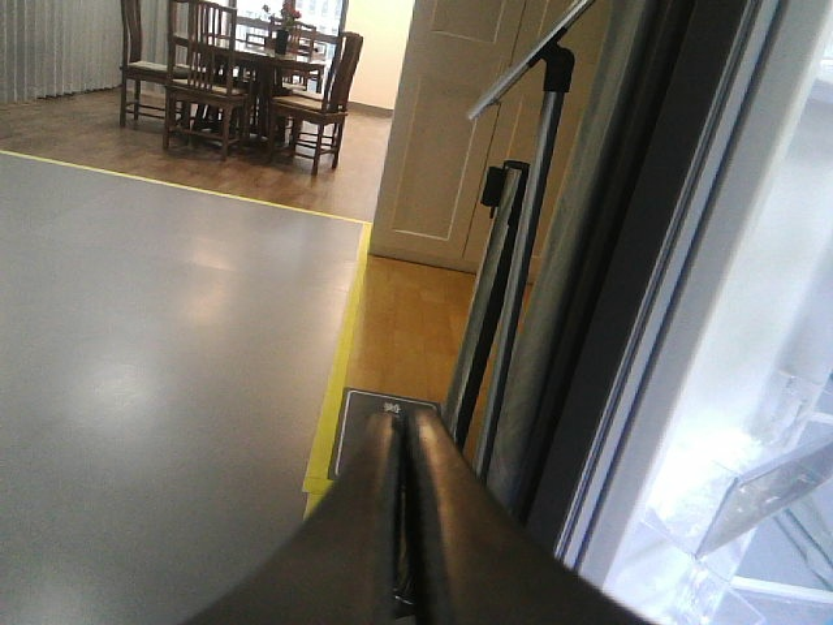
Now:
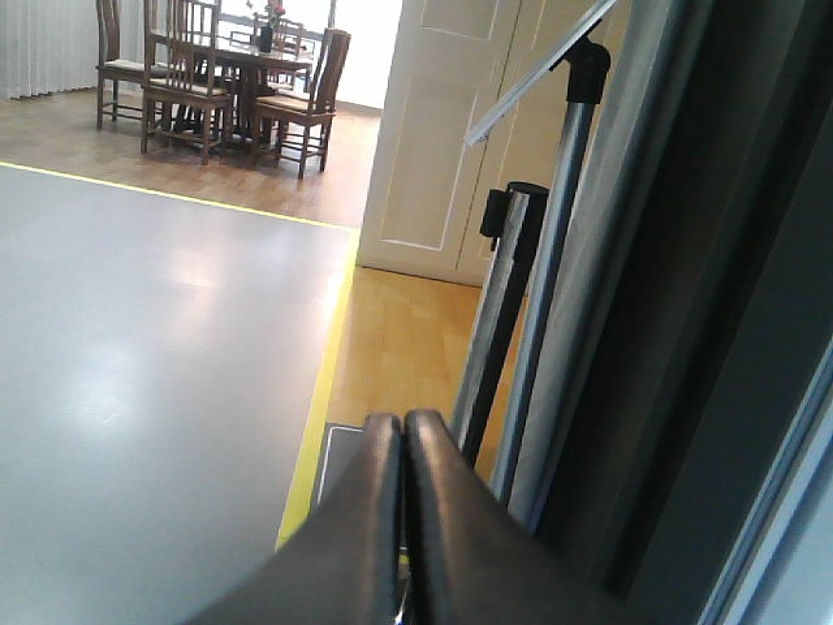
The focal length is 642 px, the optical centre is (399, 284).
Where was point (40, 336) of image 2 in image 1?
[83, 311]
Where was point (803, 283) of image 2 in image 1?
[660, 185]
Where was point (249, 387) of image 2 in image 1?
[272, 357]
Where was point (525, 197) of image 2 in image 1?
[518, 172]
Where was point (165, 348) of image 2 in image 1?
[196, 323]
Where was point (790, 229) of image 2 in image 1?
[653, 154]
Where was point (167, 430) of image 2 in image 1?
[201, 391]
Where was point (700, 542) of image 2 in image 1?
[606, 352]
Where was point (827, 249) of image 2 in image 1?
[671, 164]
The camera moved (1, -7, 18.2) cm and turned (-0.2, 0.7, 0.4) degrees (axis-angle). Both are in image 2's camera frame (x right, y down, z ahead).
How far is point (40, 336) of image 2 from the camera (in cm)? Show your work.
Match in image 1: (83, 311)
Lens distortion: small
Without the rotation = (83, 311) rotated by (0.2, -0.7, -0.4) degrees = (73, 311)
Shift in x = 73 − 40 = 33 px
Pixels from centre = 73 − 399 = -326 px
Depth = (focal length × move right − pixels from centre × move ahead) ÷ shift = (642 × 1 − (-326) × 18.2) ÷ 33 = (642 − (-5933.2)) ÷ 33 = 6575.2 ÷ 33 = 199.2 cm
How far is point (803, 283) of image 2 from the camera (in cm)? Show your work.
Match in image 1: (660, 185)
Lens distortion: small
Without the rotation = (660, 185) rotated by (0.2, -0.7, -0.4) degrees = (650, 181)
Shift in x = 650 − 803 = -153 px
Pixels from centre = 650 − 399 = 251 px
Depth = (focal length × move right − pixels from centre × move ahead) ÷ shift = (642 × 1 − 251 × 18.2) ÷ (-153) = (642 − 4568.2) ÷ (-153) = -3926.2 ÷ (-153) = 25.7 cm
